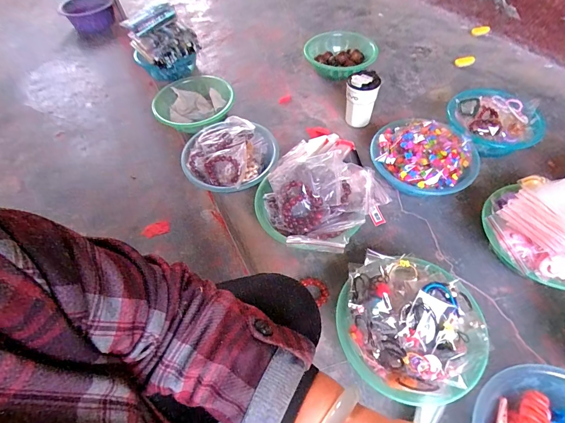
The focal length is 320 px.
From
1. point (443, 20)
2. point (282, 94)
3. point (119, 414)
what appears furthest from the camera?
point (443, 20)

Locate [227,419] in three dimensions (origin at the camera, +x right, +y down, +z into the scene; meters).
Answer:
(-0.050, 0.190, 0.292)

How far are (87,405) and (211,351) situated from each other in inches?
3.87

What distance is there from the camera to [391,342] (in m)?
0.512

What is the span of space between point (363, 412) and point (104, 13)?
221.3cm

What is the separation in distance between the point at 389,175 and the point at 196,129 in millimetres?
552

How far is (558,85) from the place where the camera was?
979 millimetres

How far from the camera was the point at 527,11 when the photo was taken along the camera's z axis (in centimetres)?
104.9

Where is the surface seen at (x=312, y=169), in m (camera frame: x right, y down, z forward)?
(0.065, -0.091, 0.688)

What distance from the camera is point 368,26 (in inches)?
47.20

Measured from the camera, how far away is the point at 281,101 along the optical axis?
1.033 metres

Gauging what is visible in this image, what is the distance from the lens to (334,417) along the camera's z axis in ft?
0.858

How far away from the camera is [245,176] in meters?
0.763

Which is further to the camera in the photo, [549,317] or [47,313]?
[549,317]

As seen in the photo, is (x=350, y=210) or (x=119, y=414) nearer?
(x=119, y=414)

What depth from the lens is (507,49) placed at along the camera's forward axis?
111.0cm

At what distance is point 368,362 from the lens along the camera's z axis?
0.519 m

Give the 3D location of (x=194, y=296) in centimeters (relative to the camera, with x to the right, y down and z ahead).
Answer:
(-8.7, 8.5, 31.9)

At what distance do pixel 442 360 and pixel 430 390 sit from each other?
0.048 metres

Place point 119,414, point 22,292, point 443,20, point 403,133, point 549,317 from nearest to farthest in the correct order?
point 22,292, point 119,414, point 549,317, point 403,133, point 443,20

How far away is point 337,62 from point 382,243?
27.02 inches

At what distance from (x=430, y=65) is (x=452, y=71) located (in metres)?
0.074

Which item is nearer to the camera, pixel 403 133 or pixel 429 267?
pixel 429 267
